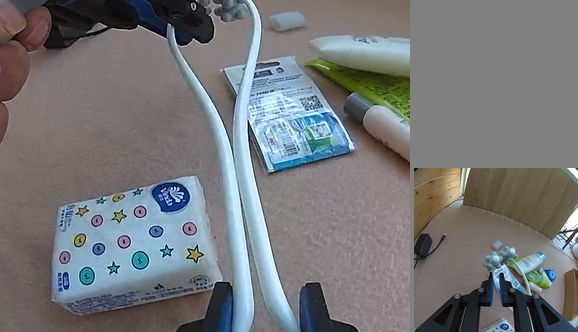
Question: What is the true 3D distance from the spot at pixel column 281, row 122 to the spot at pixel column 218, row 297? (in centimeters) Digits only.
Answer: 13.9

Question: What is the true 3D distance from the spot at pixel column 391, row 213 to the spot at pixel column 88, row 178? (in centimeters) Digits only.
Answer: 17.6

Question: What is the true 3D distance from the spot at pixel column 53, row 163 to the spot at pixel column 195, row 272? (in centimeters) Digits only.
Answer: 14.3

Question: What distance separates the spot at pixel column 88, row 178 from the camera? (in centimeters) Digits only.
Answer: 22.0

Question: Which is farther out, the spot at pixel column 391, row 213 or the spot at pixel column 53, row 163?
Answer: spot at pixel column 53, row 163

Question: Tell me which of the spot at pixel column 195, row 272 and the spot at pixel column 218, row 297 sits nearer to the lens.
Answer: spot at pixel column 218, row 297

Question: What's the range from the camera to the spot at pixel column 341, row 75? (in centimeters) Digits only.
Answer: 24.0

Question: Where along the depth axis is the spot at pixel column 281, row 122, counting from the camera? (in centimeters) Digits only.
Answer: 21.9

